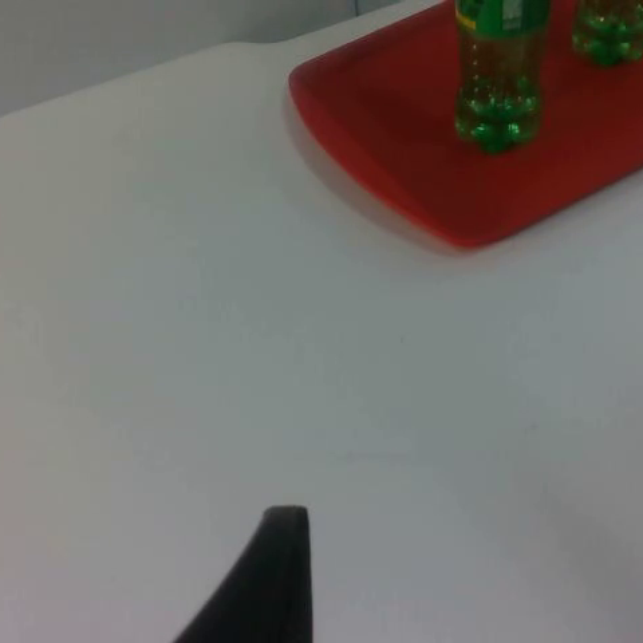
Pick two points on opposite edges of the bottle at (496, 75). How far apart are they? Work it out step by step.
Actual size ≈ 5.3 cm
Edge pixels: (461, 75), (539, 76)
Size in the image = sqrt((539 - 461)^2 + (76 - 75)^2) = 78 px
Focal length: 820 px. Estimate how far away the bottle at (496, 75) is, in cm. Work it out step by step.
Depth = focal length * actual size / size in the image = 820 * 5.3 / 78 = 55.7 cm
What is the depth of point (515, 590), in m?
0.401
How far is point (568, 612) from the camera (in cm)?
39.1
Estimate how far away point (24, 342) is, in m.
0.541
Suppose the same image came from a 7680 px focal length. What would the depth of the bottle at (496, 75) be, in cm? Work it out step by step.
Depth = focal length * actual size / size in the image = 7680 * 5.3 / 78 = 521.8 cm
